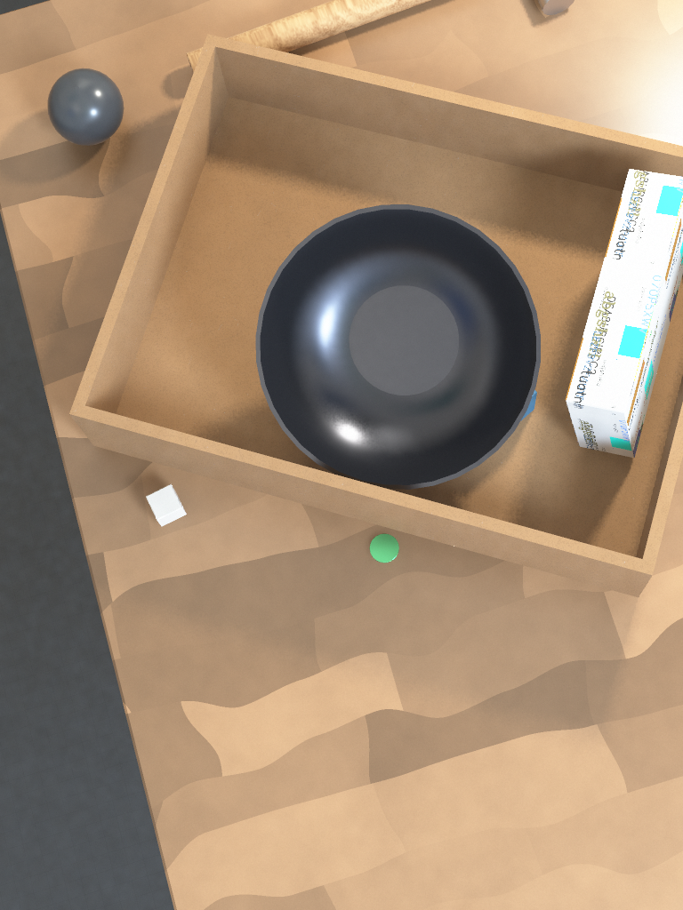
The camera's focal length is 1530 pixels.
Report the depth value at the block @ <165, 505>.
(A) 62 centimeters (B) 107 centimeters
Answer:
B
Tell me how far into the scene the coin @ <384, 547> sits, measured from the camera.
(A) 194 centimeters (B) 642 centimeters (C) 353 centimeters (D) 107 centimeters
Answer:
D
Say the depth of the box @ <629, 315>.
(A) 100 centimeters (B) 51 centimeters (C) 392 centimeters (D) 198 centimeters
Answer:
A
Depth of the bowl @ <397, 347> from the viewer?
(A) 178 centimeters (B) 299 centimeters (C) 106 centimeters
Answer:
C
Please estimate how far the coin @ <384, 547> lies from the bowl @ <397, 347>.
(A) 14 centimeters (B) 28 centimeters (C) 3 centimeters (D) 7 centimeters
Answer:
A
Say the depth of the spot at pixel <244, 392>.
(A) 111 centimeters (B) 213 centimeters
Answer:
A
